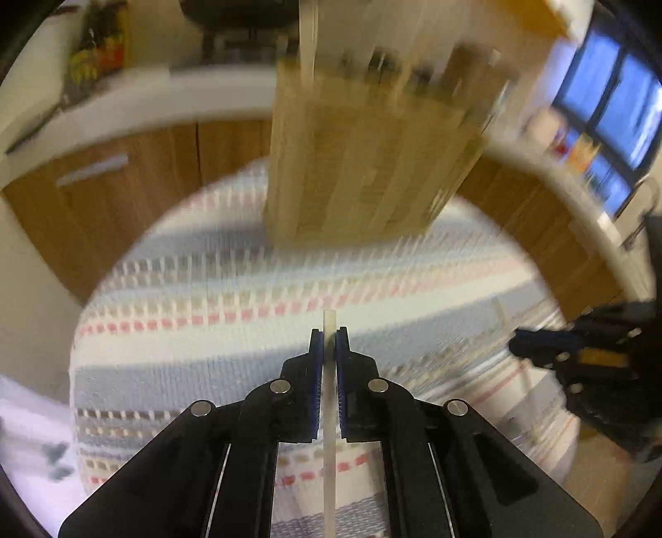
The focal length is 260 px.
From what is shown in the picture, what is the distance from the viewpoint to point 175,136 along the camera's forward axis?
0.830ft

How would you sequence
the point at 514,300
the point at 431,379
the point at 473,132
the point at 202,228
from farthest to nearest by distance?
1. the point at 514,300
2. the point at 202,228
3. the point at 431,379
4. the point at 473,132

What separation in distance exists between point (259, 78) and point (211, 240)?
0.203m

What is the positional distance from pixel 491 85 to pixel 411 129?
0.821 metres

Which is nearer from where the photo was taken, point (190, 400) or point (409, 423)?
point (409, 423)

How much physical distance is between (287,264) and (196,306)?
0.082 metres

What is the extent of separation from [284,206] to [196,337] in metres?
0.112

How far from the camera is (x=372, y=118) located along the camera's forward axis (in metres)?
0.123

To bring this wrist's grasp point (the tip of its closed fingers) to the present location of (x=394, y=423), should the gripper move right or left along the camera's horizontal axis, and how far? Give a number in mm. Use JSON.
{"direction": "right", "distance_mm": 18}

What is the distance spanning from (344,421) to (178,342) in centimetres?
14.1

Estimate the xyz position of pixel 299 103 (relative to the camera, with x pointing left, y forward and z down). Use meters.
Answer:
(0.015, 0.106, -0.085)

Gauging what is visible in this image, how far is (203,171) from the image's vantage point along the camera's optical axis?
1.060 ft

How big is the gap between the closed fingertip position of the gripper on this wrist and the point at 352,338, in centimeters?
6.3

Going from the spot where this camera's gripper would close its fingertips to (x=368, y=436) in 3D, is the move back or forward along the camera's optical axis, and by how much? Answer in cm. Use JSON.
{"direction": "back", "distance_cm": 6.4}

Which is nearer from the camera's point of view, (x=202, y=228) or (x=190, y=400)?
(x=190, y=400)

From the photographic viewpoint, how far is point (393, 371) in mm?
181

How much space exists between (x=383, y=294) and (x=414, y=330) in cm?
4.1

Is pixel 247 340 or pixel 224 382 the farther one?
pixel 247 340

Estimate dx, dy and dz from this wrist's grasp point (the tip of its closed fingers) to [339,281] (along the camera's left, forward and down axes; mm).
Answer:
(-8, 84, -29)

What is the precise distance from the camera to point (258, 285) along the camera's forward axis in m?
0.195

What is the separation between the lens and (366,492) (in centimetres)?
12.3

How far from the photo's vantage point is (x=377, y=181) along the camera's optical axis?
17.2 cm

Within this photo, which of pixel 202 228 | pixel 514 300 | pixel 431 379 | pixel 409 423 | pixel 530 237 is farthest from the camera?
pixel 530 237

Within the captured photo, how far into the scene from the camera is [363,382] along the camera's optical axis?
0.084 metres

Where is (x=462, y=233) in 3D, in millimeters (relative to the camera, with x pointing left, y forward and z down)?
(-174, 299, -55)

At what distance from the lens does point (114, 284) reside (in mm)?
158

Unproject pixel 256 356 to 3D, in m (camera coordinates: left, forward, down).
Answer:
(0.051, 0.164, 0.057)
